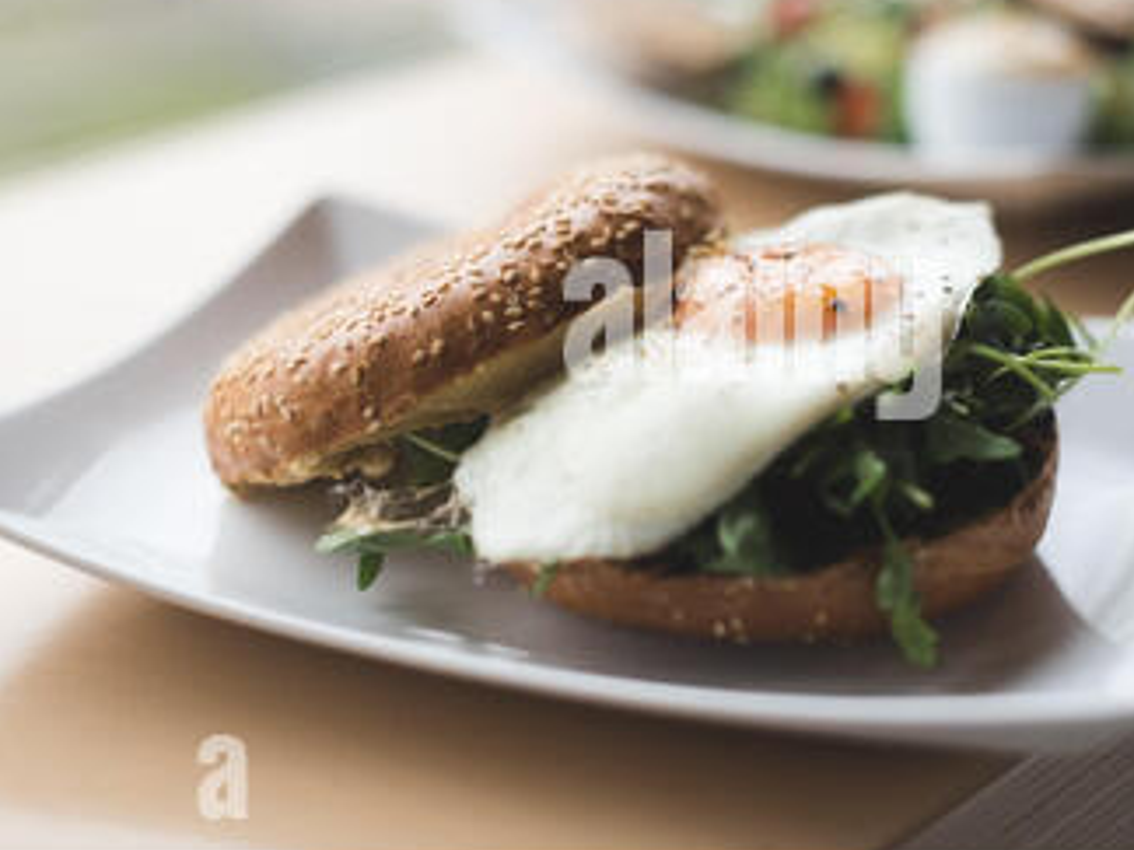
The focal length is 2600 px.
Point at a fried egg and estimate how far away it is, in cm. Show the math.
Location: (722, 376)
Endpoints: (477, 536), (988, 215)
Size in pixels = √((988 - 477)² + (536 - 215)²) = 603 px
Real size ≈ 10.5 cm
Distance from the camera = focal length × real size / size in pixels = 2600 × 10.5 / 603 = 45.3 cm
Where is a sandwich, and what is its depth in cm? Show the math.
Location: (680, 407)
Endpoints: (204, 407), (1107, 372)
Size in pixels = √((1107 - 204)² + (407 - 372)²) = 904 px
Real size ≈ 16.0 cm
Distance from the camera = focal length × real size / size in pixels = 2600 × 16.0 / 904 = 46.0 cm
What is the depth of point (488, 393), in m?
0.474
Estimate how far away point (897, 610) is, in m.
0.438
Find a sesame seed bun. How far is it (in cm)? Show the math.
Location: (810, 592)
Endpoints: (516, 578), (1041, 529)
Size in pixels = √((1041 - 516)² + (578 - 529)²) = 527 px
Real size ≈ 9.0 cm
Distance from the camera = focal length × real size / size in pixels = 2600 × 9.0 / 527 = 44.4 cm
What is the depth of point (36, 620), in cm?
47.4
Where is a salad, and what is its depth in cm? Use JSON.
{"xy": [1065, 43], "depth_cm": 75.4}
